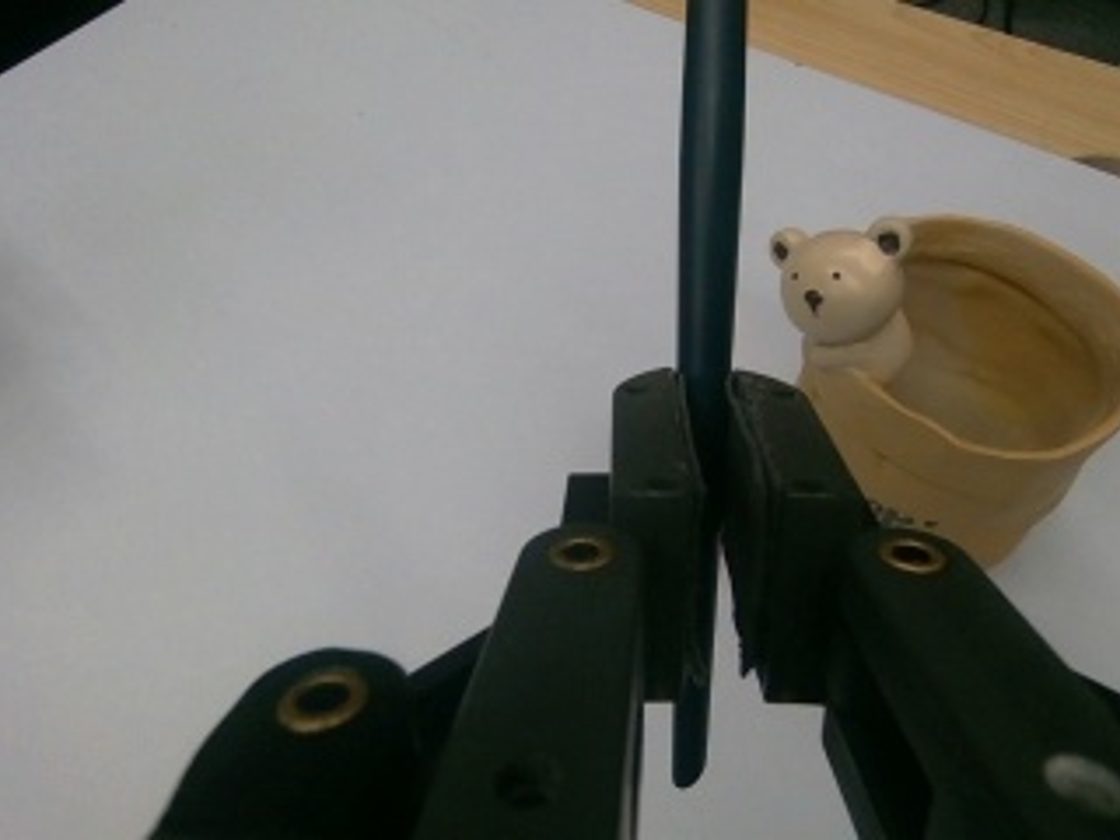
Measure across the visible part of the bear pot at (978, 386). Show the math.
Physical span: about 7.9 cm
Edge pixels: (806, 231), (1080, 465)
Apparent span = sqrt((1080 - 806)^2 + (465 - 231)^2) = 360 px
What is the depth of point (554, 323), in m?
0.301
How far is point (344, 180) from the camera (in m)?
0.362
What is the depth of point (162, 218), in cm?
36.3
